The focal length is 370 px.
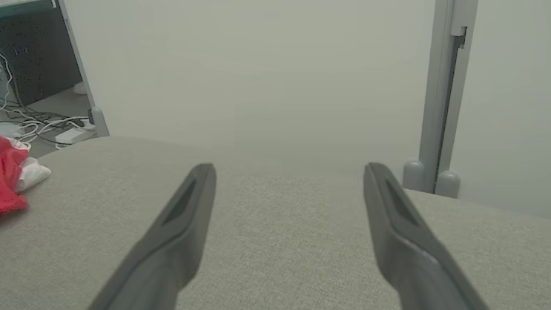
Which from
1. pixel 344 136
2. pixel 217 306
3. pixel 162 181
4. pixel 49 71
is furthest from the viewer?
pixel 49 71

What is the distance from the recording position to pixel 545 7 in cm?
49.6

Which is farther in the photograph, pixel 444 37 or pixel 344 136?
pixel 344 136

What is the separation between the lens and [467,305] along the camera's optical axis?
66mm

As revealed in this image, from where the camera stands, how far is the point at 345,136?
77.4cm

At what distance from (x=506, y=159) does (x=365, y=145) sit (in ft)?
0.839

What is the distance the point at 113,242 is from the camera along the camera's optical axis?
36.2 cm

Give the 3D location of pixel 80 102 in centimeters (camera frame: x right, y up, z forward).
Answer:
(-103.9, 27.8, 193.7)

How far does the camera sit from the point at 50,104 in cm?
193.4

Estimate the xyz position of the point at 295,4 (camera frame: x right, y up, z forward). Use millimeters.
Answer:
(38, 292, 695)

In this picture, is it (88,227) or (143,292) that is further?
(88,227)

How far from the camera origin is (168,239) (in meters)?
0.078

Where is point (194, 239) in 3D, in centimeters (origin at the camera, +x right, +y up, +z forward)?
(-1.8, -1.9, 8.4)

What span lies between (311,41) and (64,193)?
50.0cm

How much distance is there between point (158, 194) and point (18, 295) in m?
0.165

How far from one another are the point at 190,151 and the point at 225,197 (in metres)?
0.171

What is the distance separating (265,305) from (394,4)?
1.769 feet

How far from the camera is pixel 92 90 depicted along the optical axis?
1.120m

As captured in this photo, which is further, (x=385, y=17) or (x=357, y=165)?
(x=357, y=165)

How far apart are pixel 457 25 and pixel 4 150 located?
668 mm

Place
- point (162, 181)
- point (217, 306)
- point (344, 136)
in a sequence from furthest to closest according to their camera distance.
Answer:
point (344, 136) > point (162, 181) > point (217, 306)

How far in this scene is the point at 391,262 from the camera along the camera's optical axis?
8.4 centimetres

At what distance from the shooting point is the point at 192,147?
1.917 ft
